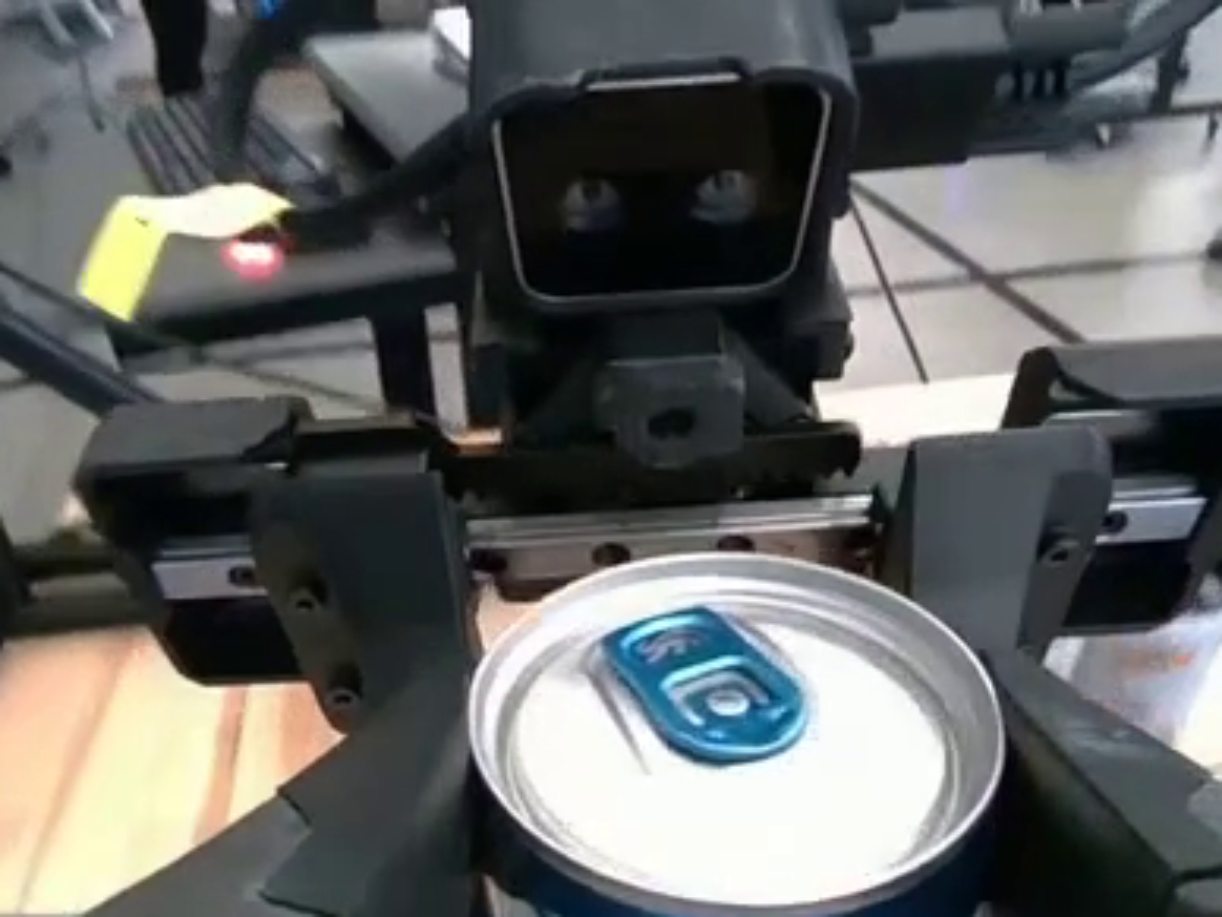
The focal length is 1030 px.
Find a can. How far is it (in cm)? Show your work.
Location: (738, 738)
Opposite edges: (486, 828), (984, 828)
Size in pixels = 984 − 486 = 498 px
Physical size ≈ 4.0 cm
Distance from the camera = focal length × physical size ÷ size in pixels = 1030 × 4.0 ÷ 498 = 8.3 cm
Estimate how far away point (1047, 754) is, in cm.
8.2
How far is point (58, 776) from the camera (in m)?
0.501
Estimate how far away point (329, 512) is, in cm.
14.8
